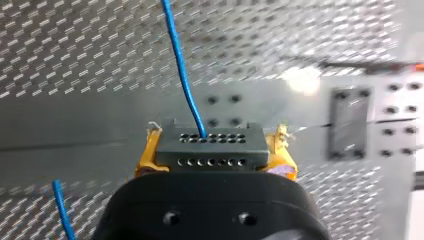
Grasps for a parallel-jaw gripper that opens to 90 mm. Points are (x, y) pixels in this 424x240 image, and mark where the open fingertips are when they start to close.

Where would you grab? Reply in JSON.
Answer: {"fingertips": [[53, 197], [75, 190]]}

